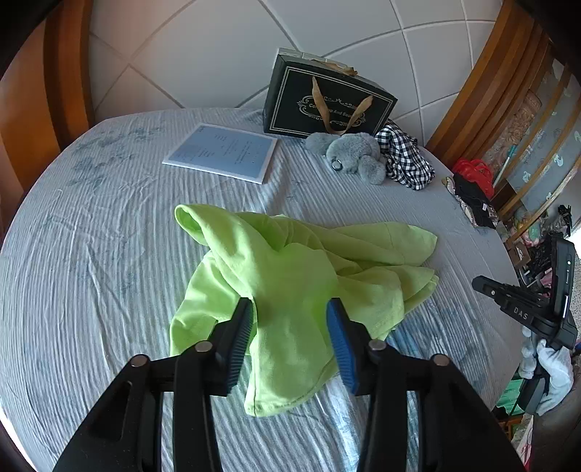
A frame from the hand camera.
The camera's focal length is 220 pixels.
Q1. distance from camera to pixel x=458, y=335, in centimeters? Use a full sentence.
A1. Looking through the camera, pixel x=458, y=335 is about 29.8 cm away.

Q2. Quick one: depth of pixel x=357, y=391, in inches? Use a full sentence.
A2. The range from the camera to pixel x=357, y=391 is 2.4 in.

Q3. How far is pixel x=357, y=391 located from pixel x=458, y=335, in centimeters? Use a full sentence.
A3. Measured point to point, pixel x=357, y=391 and pixel x=458, y=335 are 39.1 cm apart.

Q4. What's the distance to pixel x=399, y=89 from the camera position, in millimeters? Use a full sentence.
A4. In camera coordinates, pixel x=399, y=89 has a depth of 692 mm.

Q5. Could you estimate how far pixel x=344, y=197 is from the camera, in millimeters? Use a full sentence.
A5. The z-distance from the camera to pixel x=344, y=197 is 401 mm.

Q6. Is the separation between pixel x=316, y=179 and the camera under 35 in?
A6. Yes.

